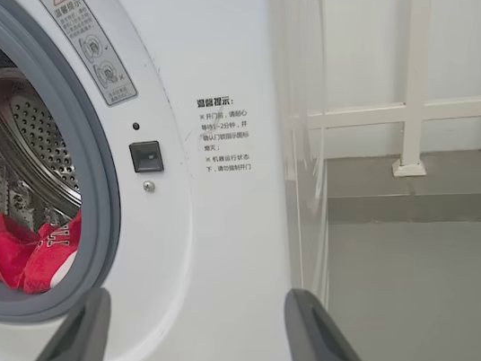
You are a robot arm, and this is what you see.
**Question:** How about the printed notice located at (225, 128), does it exceed 10 millimeters across?
**Answer:** yes

**Question:** Next: overall length of the printed notice located at (225, 128). I need it in millimetres. No need to be exact. Leave out the unit.
**Answer:** 44

